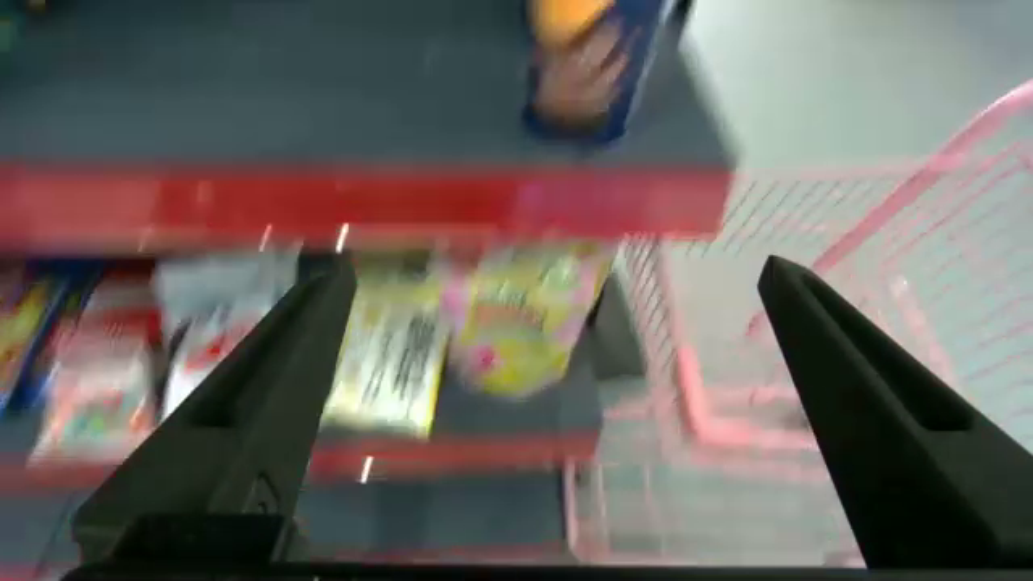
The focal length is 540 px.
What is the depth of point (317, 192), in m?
0.291
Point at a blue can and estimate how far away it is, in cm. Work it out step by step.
Location: (598, 65)
Opposite edges: (532, 67), (643, 72)
Apparent span = sqrt((643 - 532)^2 + (72 - 67)^2) = 111 px
Real span ≈ 5.5 cm
Depth = focal length * real span / apparent span = 540 * 5.5 / 111 = 26.8 cm
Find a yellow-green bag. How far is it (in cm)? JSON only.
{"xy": [517, 315], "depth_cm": 57.9}
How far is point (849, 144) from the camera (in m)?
1.920
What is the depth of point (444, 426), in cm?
63.9
